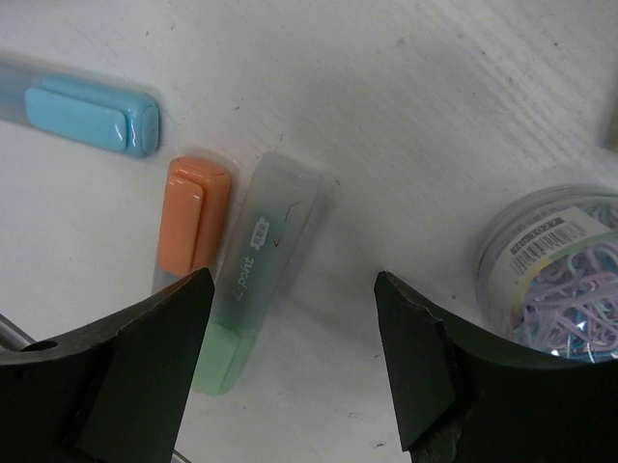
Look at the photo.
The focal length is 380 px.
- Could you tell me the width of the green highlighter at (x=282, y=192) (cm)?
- 2.3 cm
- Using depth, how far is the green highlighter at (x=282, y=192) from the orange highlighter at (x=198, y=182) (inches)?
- 1.2 in
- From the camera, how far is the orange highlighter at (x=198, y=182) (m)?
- 0.135 m
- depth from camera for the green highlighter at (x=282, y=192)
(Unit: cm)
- 13.7 cm
